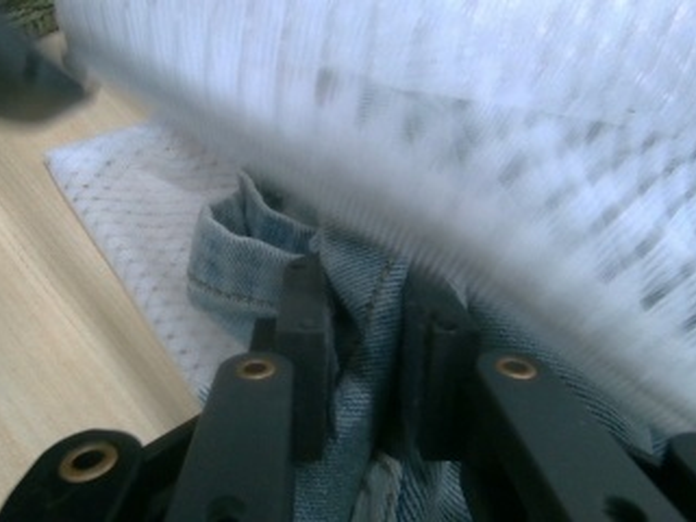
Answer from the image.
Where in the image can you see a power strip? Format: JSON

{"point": null}

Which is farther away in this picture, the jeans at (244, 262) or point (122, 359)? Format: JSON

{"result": "point (122, 359)"}

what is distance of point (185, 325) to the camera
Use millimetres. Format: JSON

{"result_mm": 157}

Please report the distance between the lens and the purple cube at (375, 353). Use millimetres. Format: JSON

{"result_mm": null}

